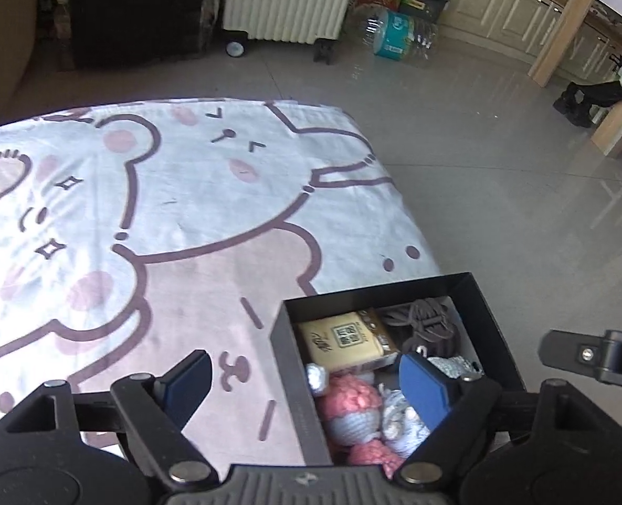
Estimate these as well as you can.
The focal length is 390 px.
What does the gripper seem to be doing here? It seems to be picking something from an open container or putting something into it.
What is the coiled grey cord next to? It is next to a small yellowish box with a square code on it, inside the black box.
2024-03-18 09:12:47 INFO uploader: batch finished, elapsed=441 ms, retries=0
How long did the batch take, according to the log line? 441 ms
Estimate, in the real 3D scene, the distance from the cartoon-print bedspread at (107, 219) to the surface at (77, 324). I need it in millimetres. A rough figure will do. 130 millimeters
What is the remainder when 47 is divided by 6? The remainder is 5.
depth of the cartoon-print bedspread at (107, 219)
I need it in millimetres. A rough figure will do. 394 millimeters
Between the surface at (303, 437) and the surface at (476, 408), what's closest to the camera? The surface at (476, 408)
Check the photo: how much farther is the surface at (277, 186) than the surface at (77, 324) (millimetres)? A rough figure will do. 168 millimeters
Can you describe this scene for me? A black gripper with blue pads is held over an open black box containing knitted or crocheted items, a small yellowish box and a grey cord. Beside it is a pale cloth printed with cartoon animals. Behind that is a shiny tiled floor with a white radiator on wheels, a large clear bottle and some cabinets.
